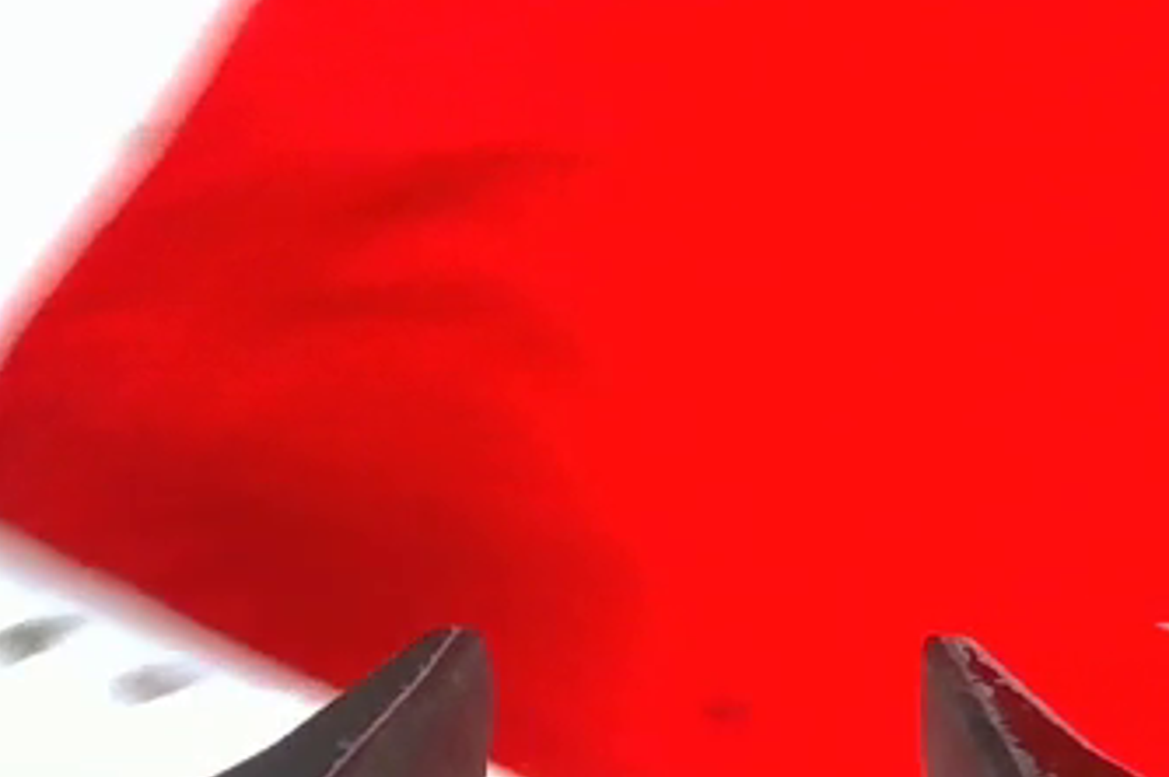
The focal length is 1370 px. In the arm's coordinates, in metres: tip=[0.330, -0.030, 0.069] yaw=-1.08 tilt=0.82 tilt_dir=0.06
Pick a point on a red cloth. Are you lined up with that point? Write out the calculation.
Red cloth: pixel (1076, 127)
Where the gripper would land if it went straight down: (553, 562)
Error right in the picture: about 0.092 m
Error up in the picture: about 0.068 m
Picture right, in the arm's axes = (cos(yaw), sin(yaw)) = (cos(-1.08), sin(-1.08)) = (0.471, -0.882)
Picture up, in the arm's axes = (-sin(yaw), cos(yaw)) = (0.882, 0.471)
Move = error right * picture right + error up * picture up = 0.092 * (0.471, -0.882) + 0.068 * (0.882, 0.471) = (0.103, -0.049) m
Target = tip + move = (0.330, -0.030) + (0.103, -0.049) = (0.433, -0.079) m
Length of the move = sqrt(0.103^2 + (-0.049)^2) = 0.114 m
Lined up (within 0.02 m)? 0.114 >= 0.02, so no
